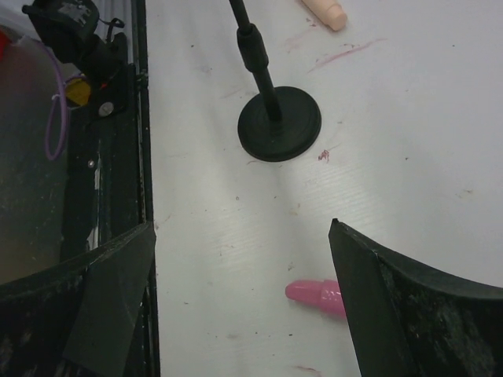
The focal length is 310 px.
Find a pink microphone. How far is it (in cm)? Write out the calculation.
Position in the image: (322, 294)
Opposite edges: (314, 305), (322, 281)
Size in the image = √((322 − 314)² + (305 − 281)²) = 25 px
Real size ≈ 2.4 cm
Distance from the camera = focal length × real size / size in the image = 310 × 2.4 / 25 = 29.8 cm
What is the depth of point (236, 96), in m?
0.451
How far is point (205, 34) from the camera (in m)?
0.529
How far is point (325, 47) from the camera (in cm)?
44.1
